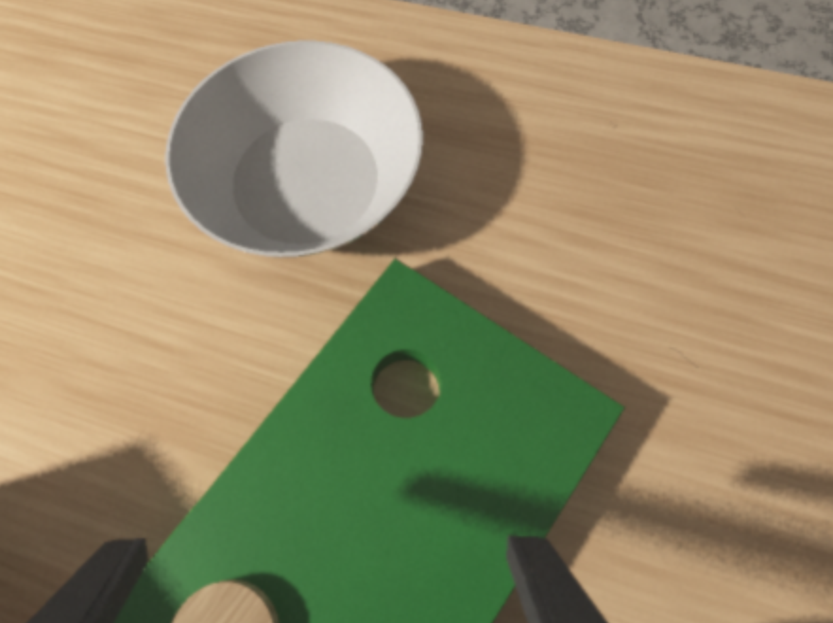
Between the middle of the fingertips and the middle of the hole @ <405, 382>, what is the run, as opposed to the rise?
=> 4.8 cm
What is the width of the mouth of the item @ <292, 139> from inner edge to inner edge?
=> 8.6 cm
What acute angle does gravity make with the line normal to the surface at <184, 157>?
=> 62 degrees
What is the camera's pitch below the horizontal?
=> 70 degrees
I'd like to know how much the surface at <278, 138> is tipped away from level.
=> 1 degree
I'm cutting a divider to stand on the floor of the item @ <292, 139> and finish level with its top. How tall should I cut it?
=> 2.3 cm
